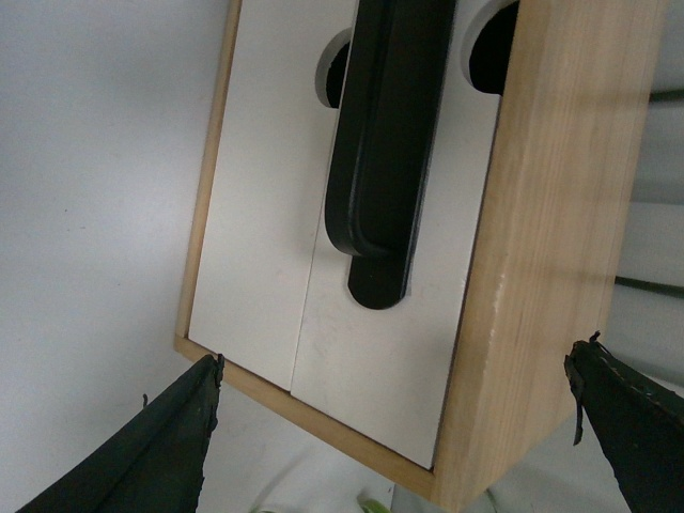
Which side of centre, left or right, is the only one the light wood strip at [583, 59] is absent from?
Answer:
left
To give the light wood strip more sideways clearance from the handle, which way should the light wood strip be slid in the image, right or left?
Answer:
right
